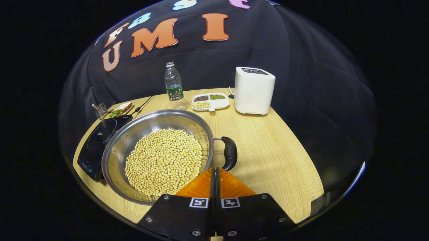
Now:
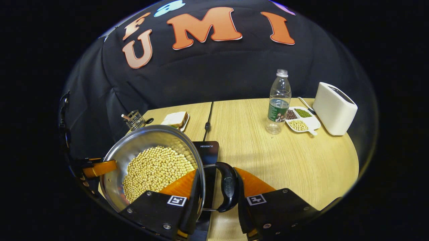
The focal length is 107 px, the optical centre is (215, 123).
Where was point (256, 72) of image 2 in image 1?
[188, 69]
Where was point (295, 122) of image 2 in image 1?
[202, 103]
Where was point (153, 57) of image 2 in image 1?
[119, 63]
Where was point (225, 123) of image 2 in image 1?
[150, 107]
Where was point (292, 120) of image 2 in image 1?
[199, 102]
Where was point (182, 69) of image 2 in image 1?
[136, 71]
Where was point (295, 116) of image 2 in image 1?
[206, 99]
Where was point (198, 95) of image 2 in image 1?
[146, 91]
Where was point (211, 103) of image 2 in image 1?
[153, 96]
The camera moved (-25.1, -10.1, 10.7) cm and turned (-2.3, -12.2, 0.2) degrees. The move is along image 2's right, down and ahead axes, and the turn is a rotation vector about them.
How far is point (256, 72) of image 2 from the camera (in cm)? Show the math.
Same point in image 1: (188, 69)
Lens distortion: too large to triangulate
Estimated depth ≈ 46.1 cm
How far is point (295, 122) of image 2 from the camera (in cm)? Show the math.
Same point in image 1: (202, 103)
Lens distortion: too large to triangulate
Estimated depth ≈ 29.8 cm
